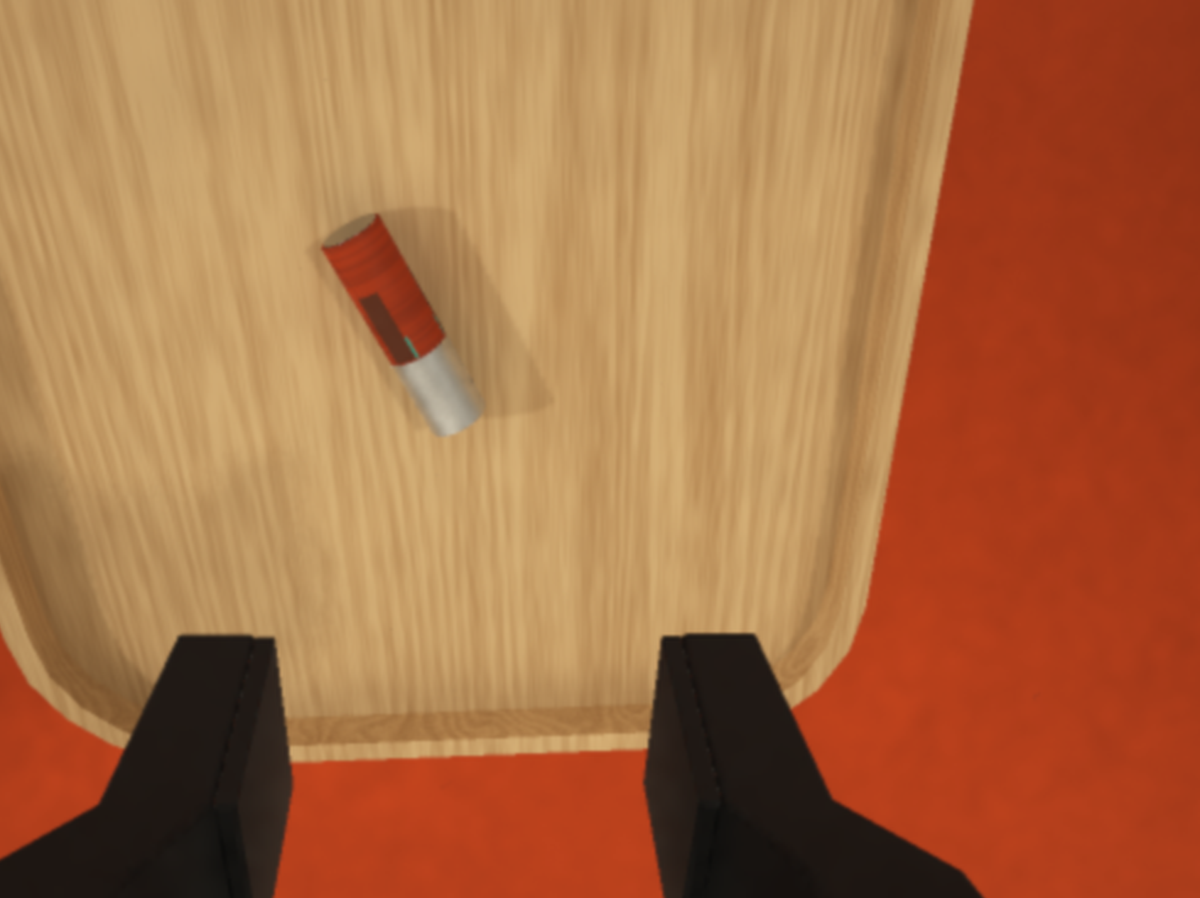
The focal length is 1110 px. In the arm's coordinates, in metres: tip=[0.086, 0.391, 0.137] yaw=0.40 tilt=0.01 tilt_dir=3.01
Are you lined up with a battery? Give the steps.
Battery: pixel (403, 325)
Where the gripper would land: (476, 260)
Error right in the image ≈ -0.016 m
Error up in the image ≈ -0.010 m
Image right, in the arm's axes = (cos(yaw), sin(yaw)) = (cos(0.40), sin(0.40)) = (0.921, 0.389)
Image up, in the arm's axes = (-sin(yaw), cos(yaw)) = (-0.389, 0.921)
Move = error right × image right + error up × image up = -0.016 × (0.921, 0.389) + (-0.010) × (-0.389, 0.921) = (-0.011, -0.015) m
New position = tip + move = (0.086, 0.391) + (-0.011, -0.015) = (0.075, 0.376) m
Distance to move = √((-0.011)² + (-0.015)²) = 0.019 m
Lined up (within 0.02 m)? 0.019 < 0.02, so yes
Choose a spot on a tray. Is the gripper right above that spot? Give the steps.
Tray: pixel (550, 212)
Where the gripper would land: (476, 260)
Error right in the image ≈ 0.015 m
Error up in the image ≈ 0.011 m
Image right, in the arm's axes = (cos(yaw), sin(yaw)) = (cos(0.40), sin(0.40)) = (0.921, 0.389)
Image up, in the arm's axes = (-sin(yaw), cos(yaw)) = (-0.389, 0.921)
Move = error right × image right + error up × image up = 0.015 × (0.921, 0.389) + 0.011 × (-0.389, 0.921) = (0.010, 0.016) m
New position = tip + move = (0.086, 0.391) + (0.010, 0.016) = (0.096, 0.407) m
Distance to move = √(0.010² + 0.016²) = 0.019 m
Lined up (within 0.02 m)? 0.019 < 0.02, so yes
